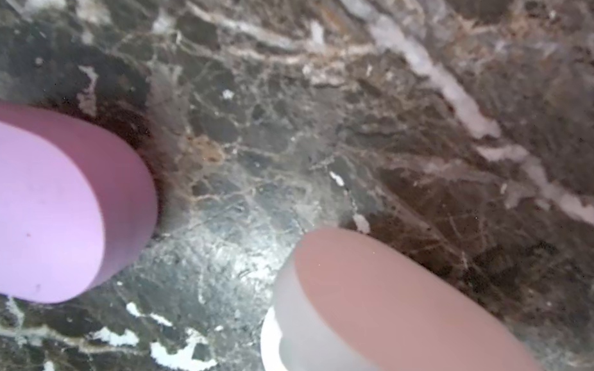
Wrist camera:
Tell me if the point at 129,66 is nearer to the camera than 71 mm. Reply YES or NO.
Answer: NO
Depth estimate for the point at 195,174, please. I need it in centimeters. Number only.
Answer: 12.7
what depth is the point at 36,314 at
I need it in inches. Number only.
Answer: 6.2
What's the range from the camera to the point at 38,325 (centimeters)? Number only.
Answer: 16.0
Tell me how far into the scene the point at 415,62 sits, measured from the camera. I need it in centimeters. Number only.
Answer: 9.9
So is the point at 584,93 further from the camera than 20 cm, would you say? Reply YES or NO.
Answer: NO
